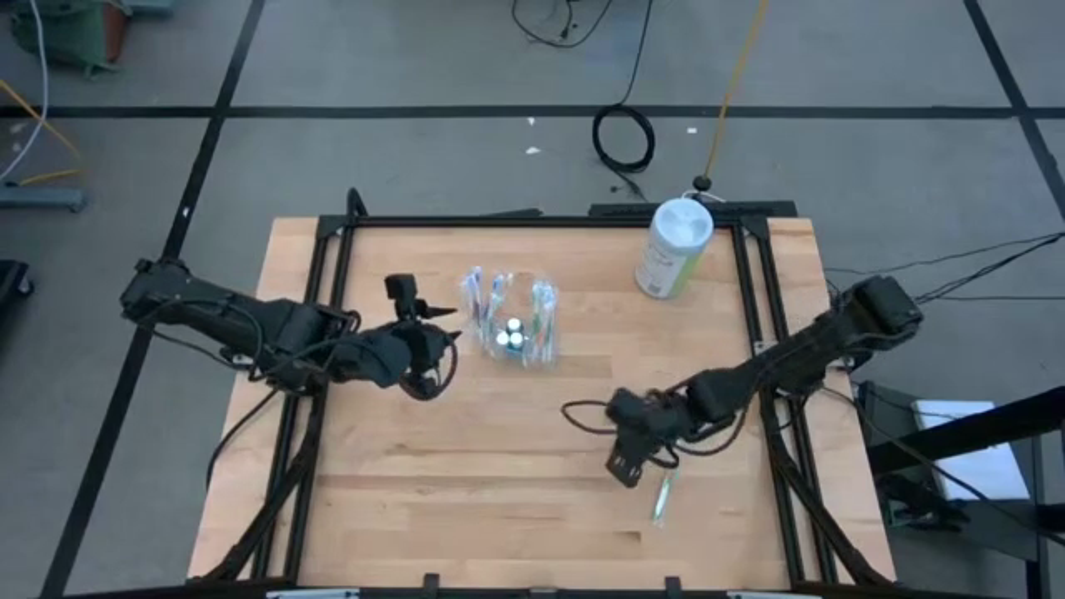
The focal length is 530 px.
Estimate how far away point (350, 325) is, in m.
0.66
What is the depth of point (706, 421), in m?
0.72
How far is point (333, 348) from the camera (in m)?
0.64
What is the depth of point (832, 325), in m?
0.65
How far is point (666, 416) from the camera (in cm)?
70.9
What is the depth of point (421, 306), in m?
0.75
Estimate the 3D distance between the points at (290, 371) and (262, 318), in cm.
28.5
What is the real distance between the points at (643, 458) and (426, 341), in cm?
39.6
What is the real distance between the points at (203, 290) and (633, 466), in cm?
63.4
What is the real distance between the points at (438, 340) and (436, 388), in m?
0.10
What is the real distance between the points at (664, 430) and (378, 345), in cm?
38.8
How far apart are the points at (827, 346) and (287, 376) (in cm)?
81.8
